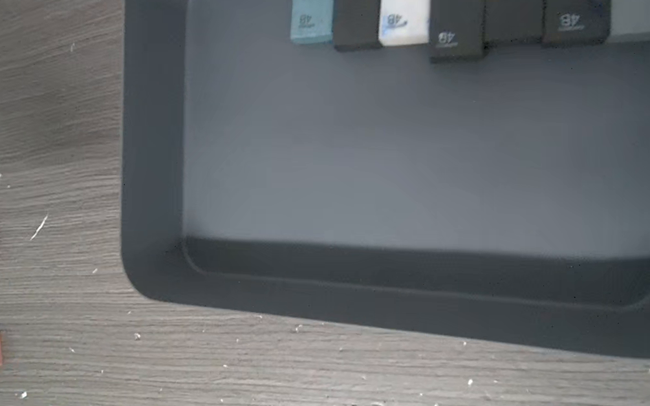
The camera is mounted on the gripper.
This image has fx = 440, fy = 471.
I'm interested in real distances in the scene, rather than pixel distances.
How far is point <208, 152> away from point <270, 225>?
Approximately 2.4 in.
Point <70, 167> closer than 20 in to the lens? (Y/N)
Y.
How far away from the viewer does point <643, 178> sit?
Approximately 6.9 in.
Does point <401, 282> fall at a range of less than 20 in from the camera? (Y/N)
Y.
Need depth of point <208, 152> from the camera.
Approximately 10.8 in.
